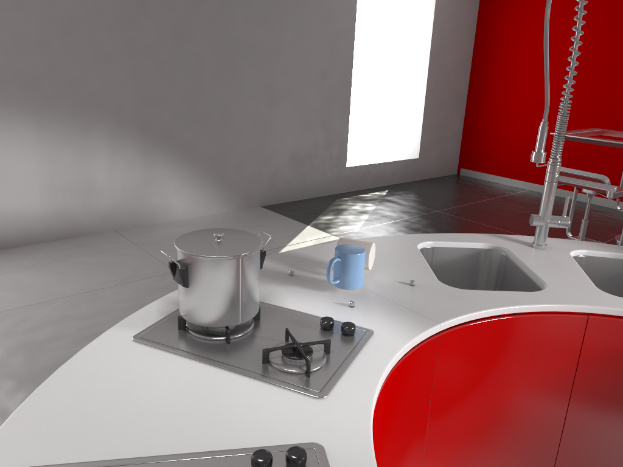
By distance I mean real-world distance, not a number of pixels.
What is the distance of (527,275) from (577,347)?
28 cm

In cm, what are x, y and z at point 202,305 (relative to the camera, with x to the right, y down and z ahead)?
(-23, 15, 113)

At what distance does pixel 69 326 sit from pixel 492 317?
241 cm

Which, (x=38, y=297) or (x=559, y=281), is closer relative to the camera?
(x=559, y=281)

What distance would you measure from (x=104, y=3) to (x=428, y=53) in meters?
3.95

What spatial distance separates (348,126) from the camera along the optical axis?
237 inches

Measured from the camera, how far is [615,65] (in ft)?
19.3

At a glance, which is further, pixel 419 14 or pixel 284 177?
pixel 419 14

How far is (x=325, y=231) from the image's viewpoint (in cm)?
481

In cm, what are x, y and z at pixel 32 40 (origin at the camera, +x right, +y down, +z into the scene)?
(-197, -137, 381)

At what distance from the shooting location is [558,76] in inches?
250

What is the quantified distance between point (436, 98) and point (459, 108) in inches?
21.0

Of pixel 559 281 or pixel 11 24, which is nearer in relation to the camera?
pixel 559 281

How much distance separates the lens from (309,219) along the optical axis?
515 centimetres

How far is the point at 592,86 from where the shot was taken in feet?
19.9

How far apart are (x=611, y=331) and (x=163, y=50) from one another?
4030 millimetres

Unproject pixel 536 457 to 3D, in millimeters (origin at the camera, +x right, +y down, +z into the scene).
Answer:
(660, 657, 1580)

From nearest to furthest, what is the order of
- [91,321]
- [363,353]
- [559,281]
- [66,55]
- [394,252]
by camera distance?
1. [363,353]
2. [559,281]
3. [394,252]
4. [91,321]
5. [66,55]

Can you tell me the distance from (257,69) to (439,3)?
2.75 metres

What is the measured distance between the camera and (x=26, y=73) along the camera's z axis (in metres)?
3.84

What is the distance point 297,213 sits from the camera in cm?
533

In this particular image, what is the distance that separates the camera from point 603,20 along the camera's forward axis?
5.88m

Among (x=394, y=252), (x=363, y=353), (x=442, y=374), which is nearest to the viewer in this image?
(x=363, y=353)
